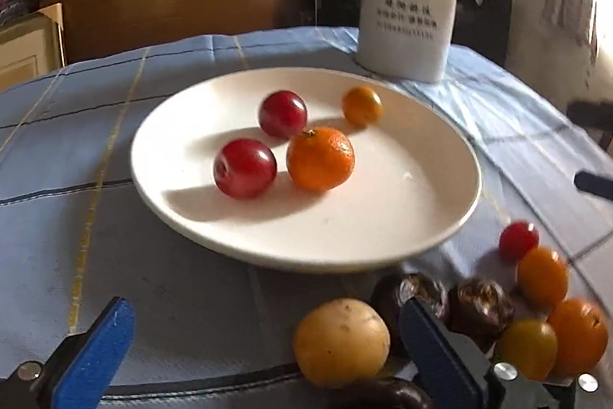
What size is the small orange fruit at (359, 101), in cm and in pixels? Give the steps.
Actual span ≈ 3.8 cm
Opposite edges: (352, 87), (371, 125)
Span in pixels = sqrt((371 - 352)^2 + (125 - 87)^2) = 42 px
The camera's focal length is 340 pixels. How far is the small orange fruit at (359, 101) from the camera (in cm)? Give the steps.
Depth = focal length * actual span / span in pixels = 340 * 3.8 / 42 = 30.8 cm
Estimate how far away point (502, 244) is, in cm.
19.0
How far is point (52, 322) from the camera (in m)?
0.16
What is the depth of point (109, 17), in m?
0.90
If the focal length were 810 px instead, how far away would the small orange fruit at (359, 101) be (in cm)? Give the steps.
Depth = focal length * actual span / span in pixels = 810 * 3.8 / 42 = 73.3 cm
